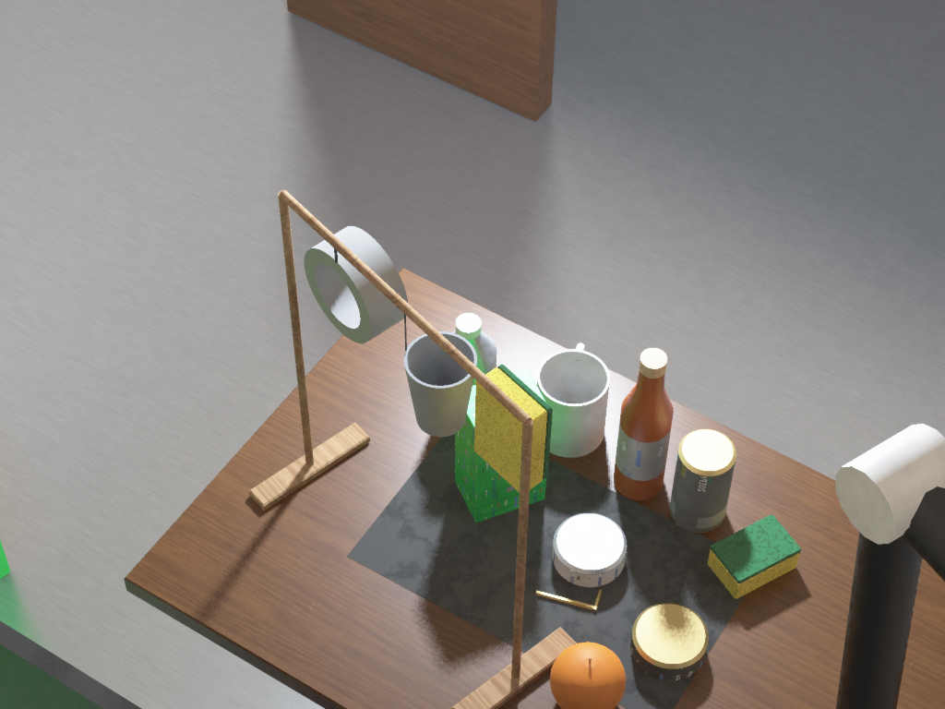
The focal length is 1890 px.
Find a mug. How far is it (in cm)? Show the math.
Location: (575, 387)
Endpoints: (567, 349), (587, 454)
Span in pixels = sqrt((587 - 567)^2 + (454 - 349)^2) = 107 px
Real span: about 12.9 cm
Distance = focal length * real span / span in pixels = 1890 * 12.9 / 107 = 227.9 cm
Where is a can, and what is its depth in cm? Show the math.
Location: (589, 550)
Endpoints: (553, 550), (626, 550)
Span in pixels = 626 - 553 = 73 px
Real span: about 8.4 cm
Distance = focal length * real span / span in pixels = 1890 * 8.4 / 73 = 217.5 cm
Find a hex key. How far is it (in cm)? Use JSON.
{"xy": [573, 602], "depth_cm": 216.3}
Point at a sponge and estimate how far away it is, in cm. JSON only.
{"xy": [508, 429], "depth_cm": 177.8}
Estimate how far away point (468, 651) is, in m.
2.128
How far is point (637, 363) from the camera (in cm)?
345.8
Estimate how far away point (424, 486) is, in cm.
227.0
